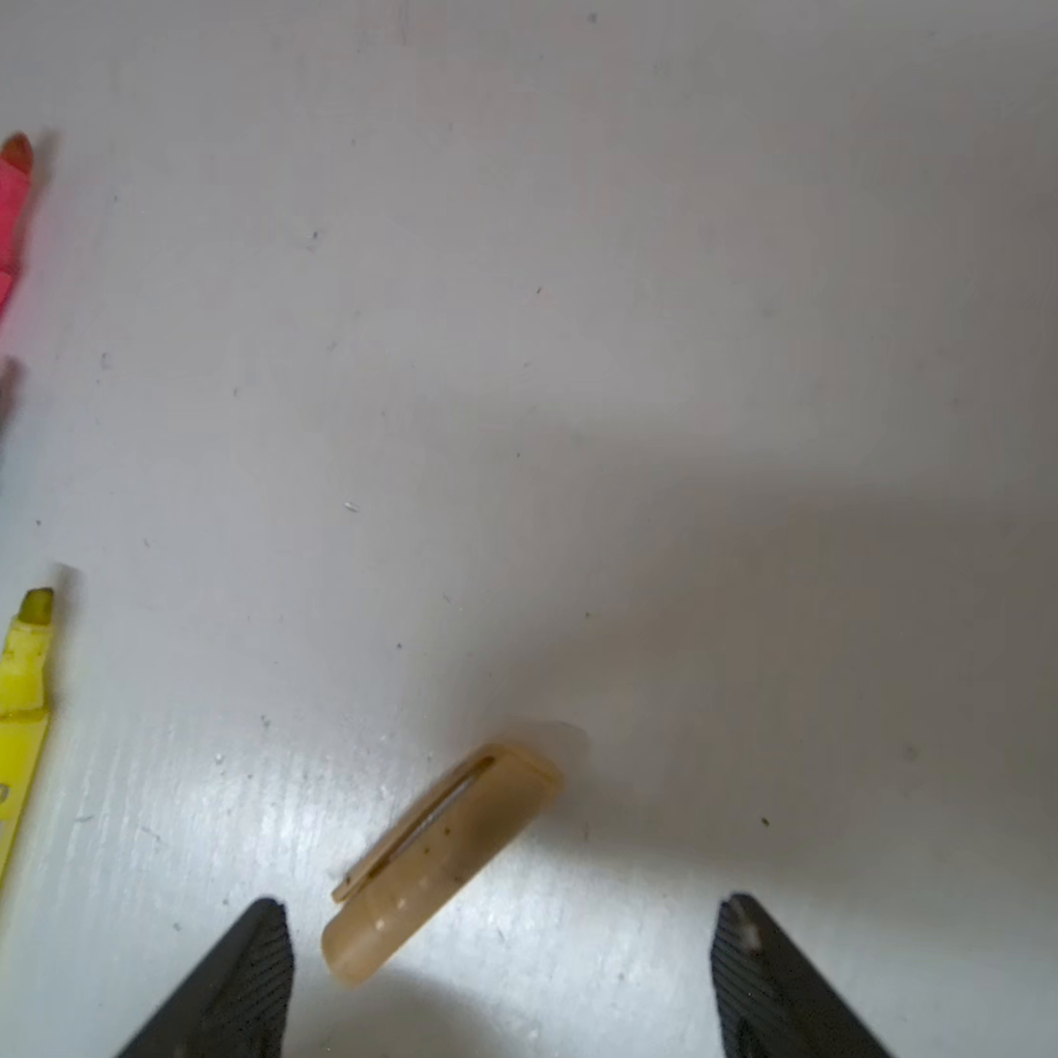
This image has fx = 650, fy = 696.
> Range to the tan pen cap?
About 5.0 inches
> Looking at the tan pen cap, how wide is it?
About 0.7 inches
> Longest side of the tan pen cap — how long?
About 2.3 inches
